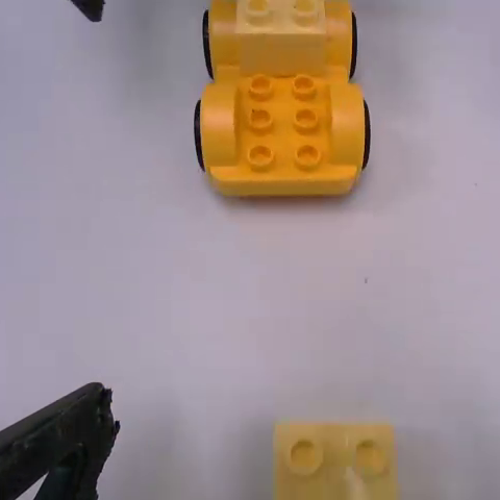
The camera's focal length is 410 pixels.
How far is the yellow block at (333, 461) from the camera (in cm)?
10.4
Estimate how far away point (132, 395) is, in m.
0.126
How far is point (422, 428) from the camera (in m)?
0.126
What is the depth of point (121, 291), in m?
0.140
